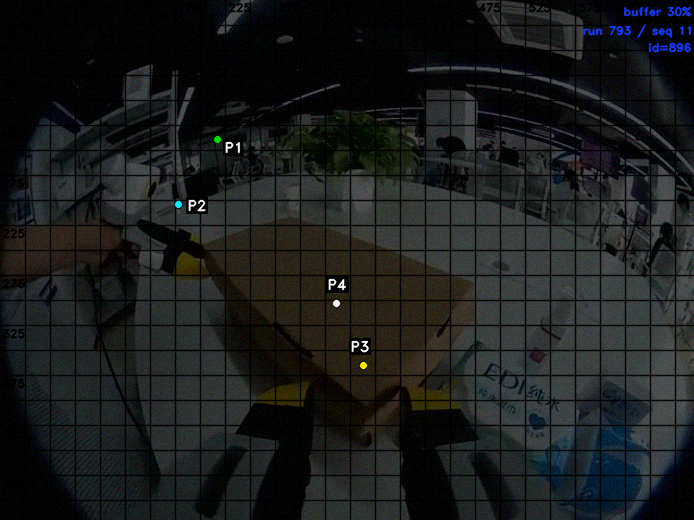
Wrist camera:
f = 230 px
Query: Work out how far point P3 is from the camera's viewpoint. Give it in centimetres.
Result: around 10.8 centimeters
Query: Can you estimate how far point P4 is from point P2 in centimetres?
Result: around 146.1 centimeters
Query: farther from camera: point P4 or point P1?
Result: point P1
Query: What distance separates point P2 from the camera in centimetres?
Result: around 101.7 centimeters
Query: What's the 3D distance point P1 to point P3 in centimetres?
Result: around 714.6 centimeters
